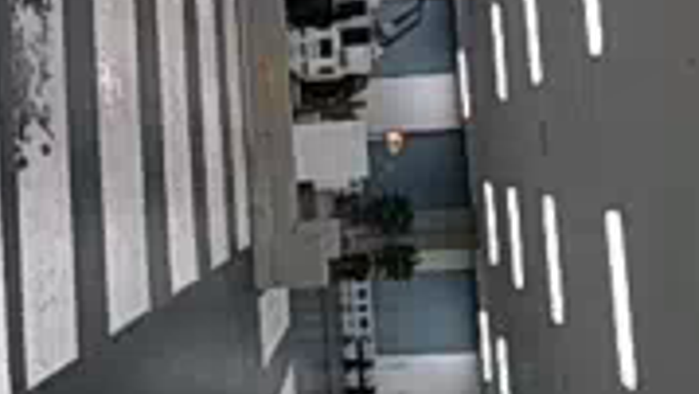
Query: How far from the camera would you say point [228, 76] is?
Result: 5.83 m.
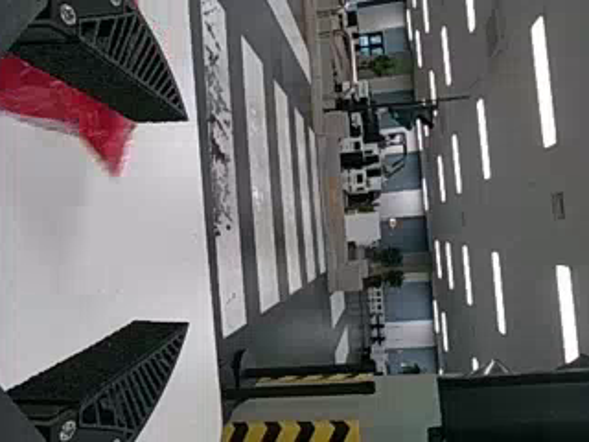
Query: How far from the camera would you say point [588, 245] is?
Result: 3.11 m.
